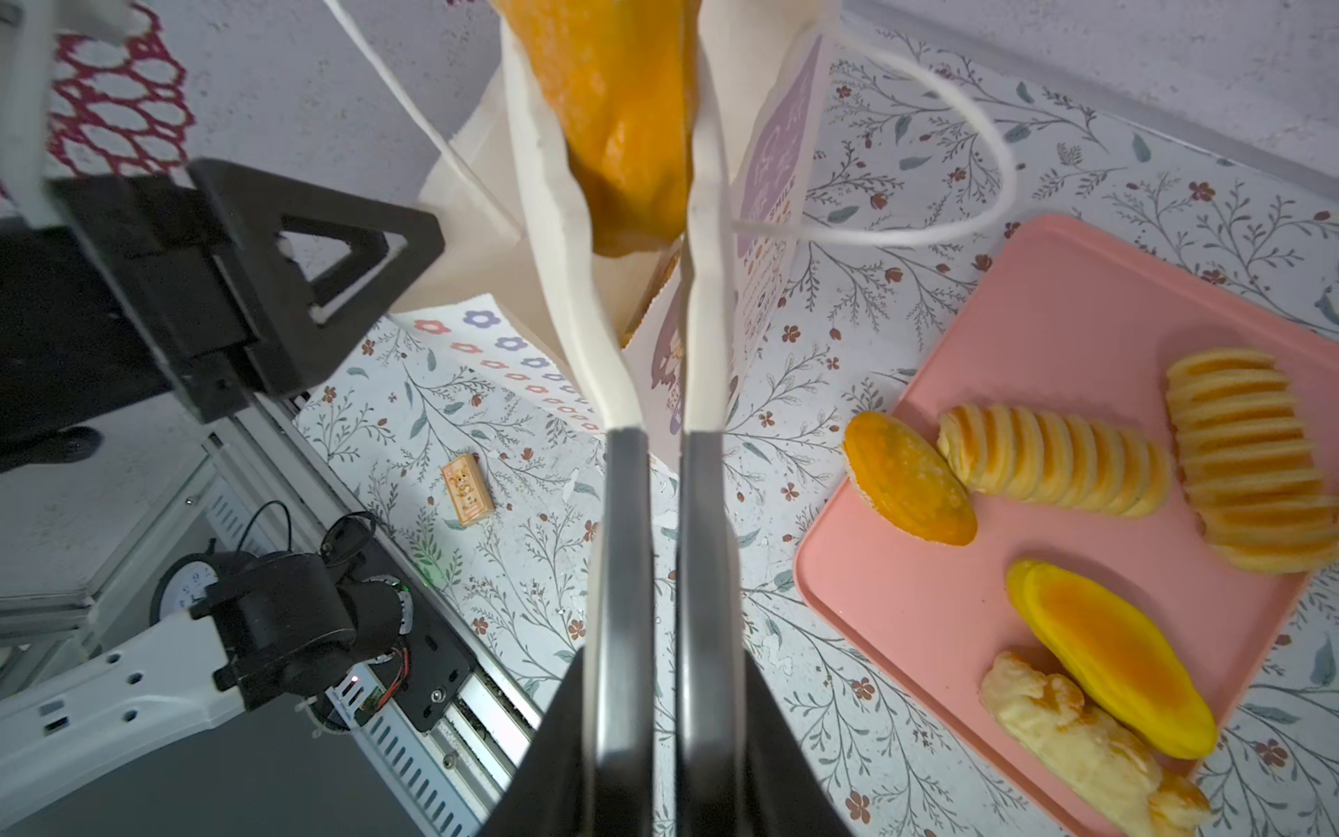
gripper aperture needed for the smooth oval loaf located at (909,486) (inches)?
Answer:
Roughly 2.3 inches
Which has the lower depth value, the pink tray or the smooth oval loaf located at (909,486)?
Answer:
The smooth oval loaf
